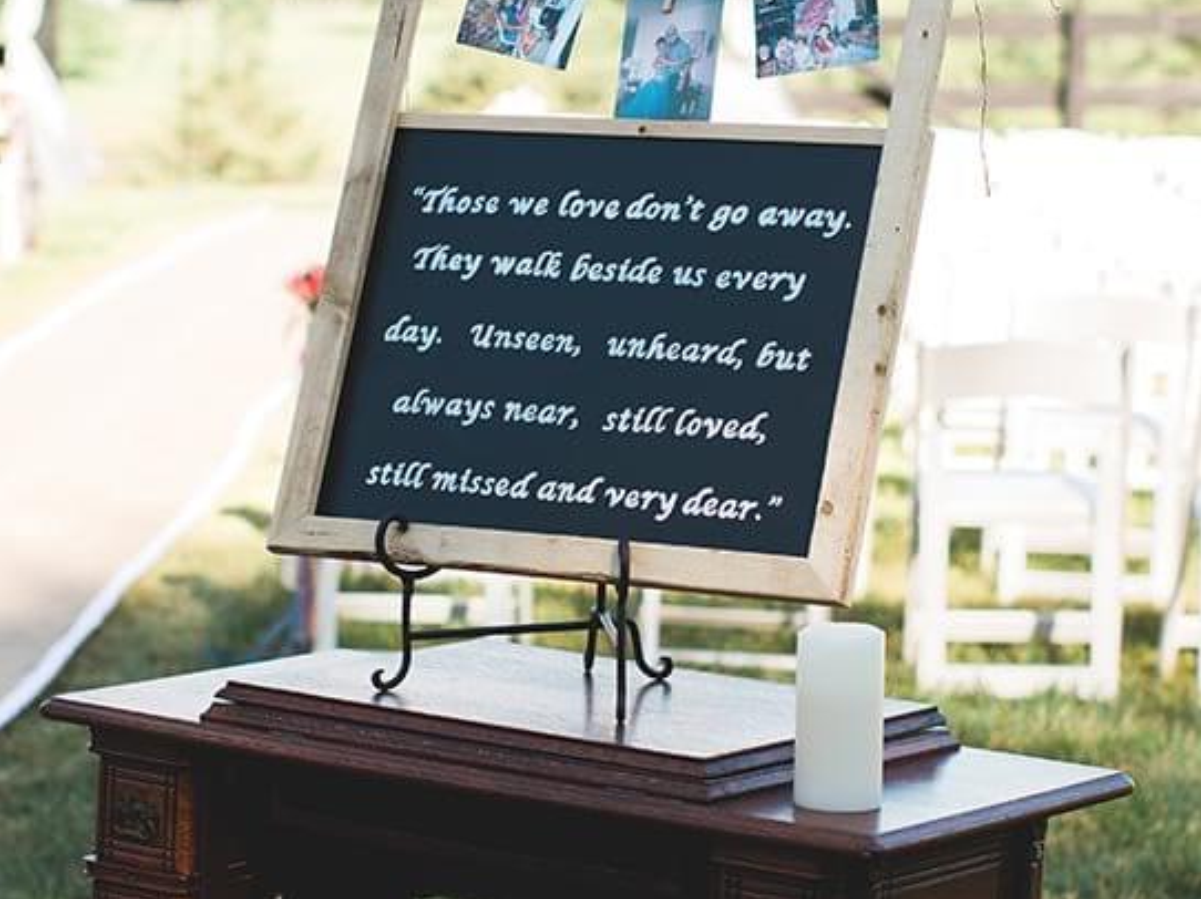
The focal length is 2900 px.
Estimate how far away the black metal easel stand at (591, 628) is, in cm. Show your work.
Edges: (400, 635), (673, 664)
Physical span ≈ 27.7 cm
Span in the image = √((673 − 400)² + (664 − 635)²) = 275 px
Distance = focal length × physical span / span in the image = 2900 × 27.7 / 275 = 292.1 cm
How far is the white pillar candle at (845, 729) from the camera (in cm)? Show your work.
Edges: (841, 621), (838, 814)
Physical span ≈ 17.5 cm
Span in the image = √((841 − 838)² + (814 − 621)²) = 193 px
Distance = focal length × physical span / span in the image = 2900 × 17.5 / 193 = 263.0 cm
